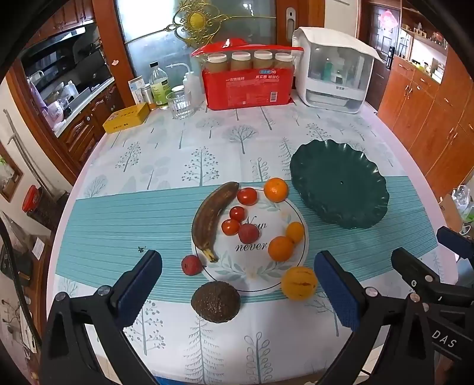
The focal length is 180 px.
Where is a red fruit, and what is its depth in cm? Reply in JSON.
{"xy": [192, 265], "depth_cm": 25.8}
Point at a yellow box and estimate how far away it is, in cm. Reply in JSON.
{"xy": [126, 118], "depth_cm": 52.7}
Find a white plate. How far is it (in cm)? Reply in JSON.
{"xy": [284, 213], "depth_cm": 32.6}
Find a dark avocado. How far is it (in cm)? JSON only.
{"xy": [215, 301], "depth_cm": 19.7}
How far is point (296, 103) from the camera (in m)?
0.56
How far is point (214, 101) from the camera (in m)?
0.52
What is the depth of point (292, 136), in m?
0.45
